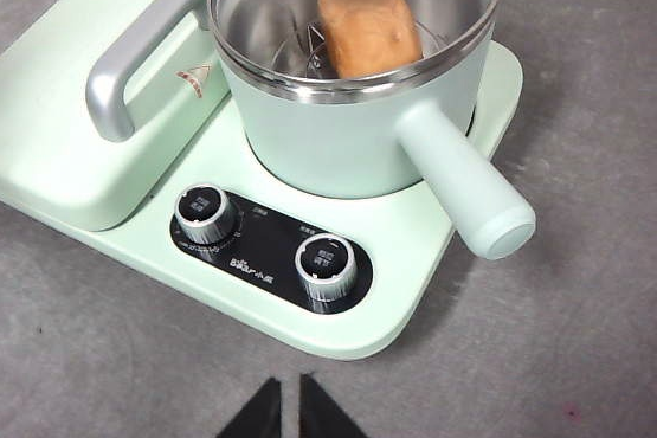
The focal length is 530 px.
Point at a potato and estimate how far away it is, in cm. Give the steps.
Location: (367, 26)
Edges: (325, 35), (413, 15)
Apparent span = sqrt((413 - 325)^2 + (35 - 15)^2) = 90 px
Real span ≈ 4.8 cm
Depth = focal length * real span / apparent span = 530 * 4.8 / 90 = 28.3 cm
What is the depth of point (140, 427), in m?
0.333
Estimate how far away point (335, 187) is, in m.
0.317
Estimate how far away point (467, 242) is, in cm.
24.3
